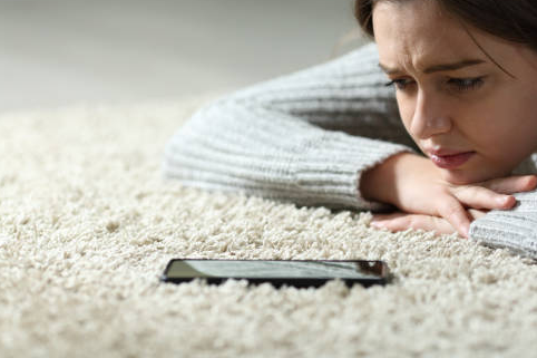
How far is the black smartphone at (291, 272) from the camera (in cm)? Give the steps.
Edge pixels: (163, 272), (390, 273)
True span across the view ≈ 17.3 cm
Span in the image = √((390 - 163)² + (273 - 272)²) = 227 px
Focal length ≈ 1610 px
Distance from the camera = focal length × true span / span in the image = 1610 × 17.3 / 227 = 122.7 cm
